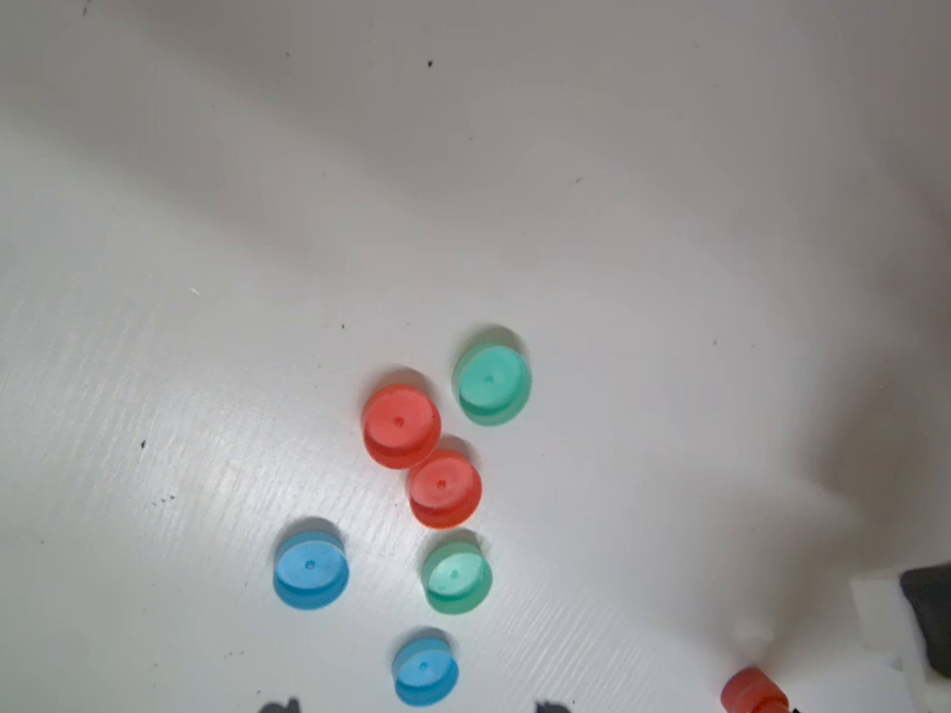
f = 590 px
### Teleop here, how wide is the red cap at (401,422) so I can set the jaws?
The red cap at (401,422) is approximately 2.7 centimetres in width.

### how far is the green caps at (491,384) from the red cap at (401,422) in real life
The actual distance between the red cap at (401,422) and the green caps at (491,384) is close to 3.3 centimetres.

